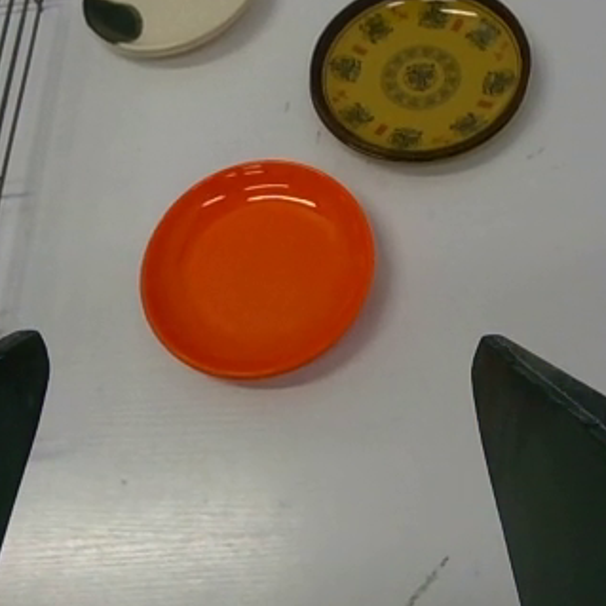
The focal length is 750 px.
(1) If you push the brown-yellow plate at column 422, row 65 toward the centre of the photo, on which side of it are you, left or right?
Solution: right
(2) If every pixel's x were replaced by width minus x, which side would the brown-yellow plate at column 422, row 65 land on, left or right?
Solution: left
